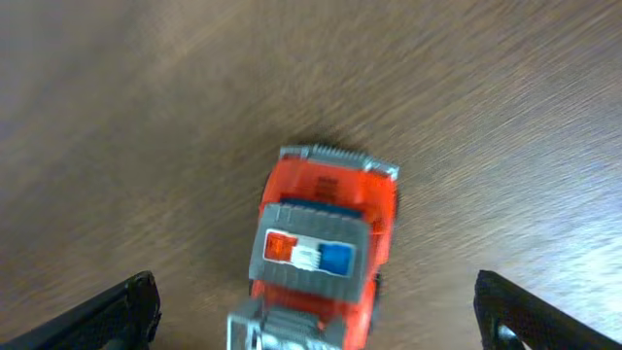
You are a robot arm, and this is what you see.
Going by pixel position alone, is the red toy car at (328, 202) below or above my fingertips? In the camera image, the red toy car at (328, 202) is above the fingertips.
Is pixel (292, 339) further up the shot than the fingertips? No.
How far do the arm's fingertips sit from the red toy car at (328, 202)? Estimated at 3.6 cm.
